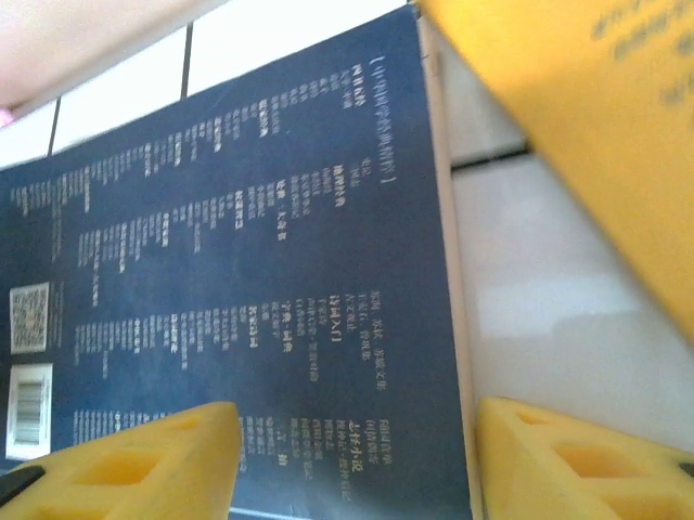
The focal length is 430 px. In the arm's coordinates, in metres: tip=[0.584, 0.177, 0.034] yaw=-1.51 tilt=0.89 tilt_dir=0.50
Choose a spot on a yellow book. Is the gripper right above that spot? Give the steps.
Yellow book: pixel (587, 131)
Where the gripper would land: (365, 421)
Offset right in the picture ≈ 0.054 m
Offset up in the picture ≈ 0.056 m
Picture right, in the arm's axes = (cos(yaw), sin(yaw)) = (cos(-1.51), sin(-1.51)) = (0.061, -0.998)
Picture up, in the arm's axes = (-sin(yaw), cos(yaw)) = (0.998, 0.061)
Move = offset right · picture right + offset up · picture up = 0.054 · (0.061, -0.998) + 0.056 · (0.998, 0.061) = (0.059, -0.050) m
Target = tip + move = (0.584, 0.177) + (0.059, -0.050) = (0.643, 0.127) m
Distance to move = √(0.059² + (-0.050)²) = 0.077 m
Lined up (within 0.02 m)? 0.077 ≥ 0.02, so no
